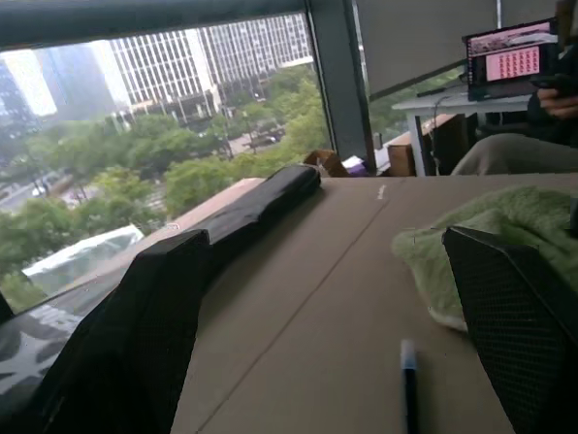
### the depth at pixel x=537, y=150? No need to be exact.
Approx. 88cm.

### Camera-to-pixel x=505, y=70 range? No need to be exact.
Approx. 153cm.

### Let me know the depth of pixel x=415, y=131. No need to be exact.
Approx. 143cm.

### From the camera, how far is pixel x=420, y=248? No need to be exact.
Approx. 37cm.

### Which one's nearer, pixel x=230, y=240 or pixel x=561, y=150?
Pixel x=230, y=240.

